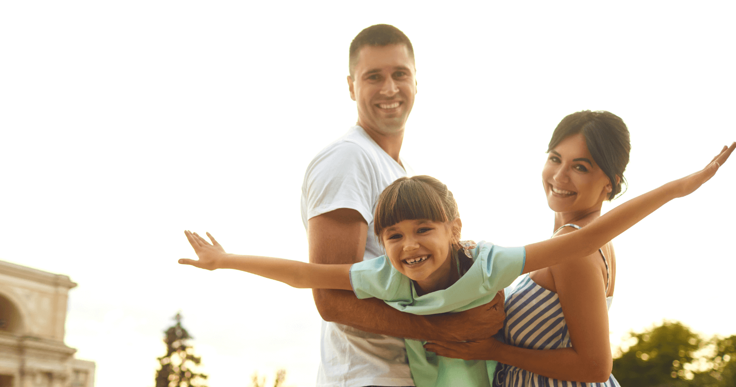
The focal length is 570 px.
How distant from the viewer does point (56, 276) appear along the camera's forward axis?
26.1 m

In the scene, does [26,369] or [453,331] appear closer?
[453,331]

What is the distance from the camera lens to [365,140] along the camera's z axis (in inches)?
137

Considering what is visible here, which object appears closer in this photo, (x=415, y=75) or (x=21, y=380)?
(x=415, y=75)

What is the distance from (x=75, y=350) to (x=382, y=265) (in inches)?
1106

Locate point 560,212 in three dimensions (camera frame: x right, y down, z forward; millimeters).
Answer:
(1082, 105, 3209)

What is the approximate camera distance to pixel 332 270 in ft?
9.47

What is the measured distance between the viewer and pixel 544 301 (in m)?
2.95

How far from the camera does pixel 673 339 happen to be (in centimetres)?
2059

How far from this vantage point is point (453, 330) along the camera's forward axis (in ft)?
9.30

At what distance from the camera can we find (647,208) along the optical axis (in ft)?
8.80

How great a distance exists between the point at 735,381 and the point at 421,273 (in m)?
17.1

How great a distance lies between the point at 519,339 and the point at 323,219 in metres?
1.20

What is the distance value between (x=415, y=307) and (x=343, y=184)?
0.73 meters

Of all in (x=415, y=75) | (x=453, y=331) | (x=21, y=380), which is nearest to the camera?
(x=453, y=331)

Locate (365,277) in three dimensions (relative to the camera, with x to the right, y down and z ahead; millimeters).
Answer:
(-15, 418, 2844)

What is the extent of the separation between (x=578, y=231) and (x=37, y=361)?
2774 centimetres

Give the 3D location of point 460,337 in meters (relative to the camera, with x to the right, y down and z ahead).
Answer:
(0.46, 0.72, 2.84)

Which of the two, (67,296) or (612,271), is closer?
(612,271)

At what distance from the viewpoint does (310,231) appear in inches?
121

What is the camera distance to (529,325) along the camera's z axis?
295 centimetres

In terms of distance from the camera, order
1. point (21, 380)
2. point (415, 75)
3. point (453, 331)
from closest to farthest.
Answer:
point (453, 331) → point (415, 75) → point (21, 380)

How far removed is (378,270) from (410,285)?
0.63ft
